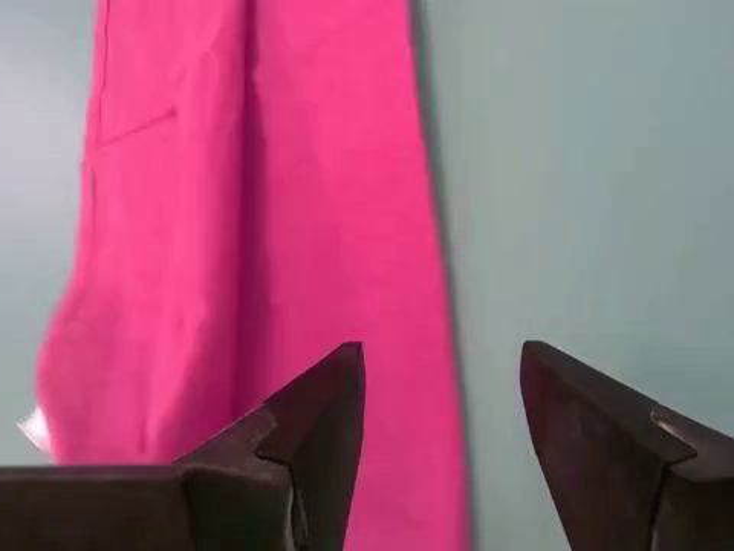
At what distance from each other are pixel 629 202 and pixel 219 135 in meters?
0.175

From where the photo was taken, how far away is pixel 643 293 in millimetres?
159

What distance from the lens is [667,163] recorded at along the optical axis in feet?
0.539

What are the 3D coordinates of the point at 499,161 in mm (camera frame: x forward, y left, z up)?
(194, -53, 45)

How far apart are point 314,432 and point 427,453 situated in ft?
0.387

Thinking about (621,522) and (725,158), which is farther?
(725,158)

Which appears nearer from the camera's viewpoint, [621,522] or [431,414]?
[621,522]

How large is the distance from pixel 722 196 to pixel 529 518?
0.405 ft

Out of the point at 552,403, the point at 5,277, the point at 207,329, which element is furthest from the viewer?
the point at 5,277

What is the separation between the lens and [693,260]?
0.505ft

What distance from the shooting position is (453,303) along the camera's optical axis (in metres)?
0.188

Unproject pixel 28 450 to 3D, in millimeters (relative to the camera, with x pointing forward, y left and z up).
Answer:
(276, 183, -95)

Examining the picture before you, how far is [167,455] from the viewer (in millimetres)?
200

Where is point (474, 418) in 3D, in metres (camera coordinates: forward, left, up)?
(0.175, -0.039, -0.051)

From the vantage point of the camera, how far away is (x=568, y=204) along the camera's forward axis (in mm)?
177

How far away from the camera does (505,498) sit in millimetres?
164

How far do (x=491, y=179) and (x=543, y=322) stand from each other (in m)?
0.060

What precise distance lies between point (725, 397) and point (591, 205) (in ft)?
0.245

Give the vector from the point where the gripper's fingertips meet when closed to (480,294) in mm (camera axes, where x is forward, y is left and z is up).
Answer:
(76, -27, 13)

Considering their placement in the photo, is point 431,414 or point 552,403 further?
point 431,414

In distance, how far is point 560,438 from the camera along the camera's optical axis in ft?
0.272

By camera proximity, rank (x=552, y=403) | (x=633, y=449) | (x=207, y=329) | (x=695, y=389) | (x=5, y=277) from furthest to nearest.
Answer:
(x=5, y=277) > (x=207, y=329) > (x=695, y=389) > (x=552, y=403) > (x=633, y=449)

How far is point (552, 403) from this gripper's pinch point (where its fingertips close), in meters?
0.028

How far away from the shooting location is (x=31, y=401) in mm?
283

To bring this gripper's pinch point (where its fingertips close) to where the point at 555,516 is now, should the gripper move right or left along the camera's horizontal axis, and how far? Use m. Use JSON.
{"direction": "right", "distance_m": 0.045}

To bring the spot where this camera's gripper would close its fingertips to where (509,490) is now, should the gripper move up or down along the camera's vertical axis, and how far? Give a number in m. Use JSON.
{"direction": "down", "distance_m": 0.053}

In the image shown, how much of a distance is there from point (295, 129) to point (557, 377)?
0.180 meters
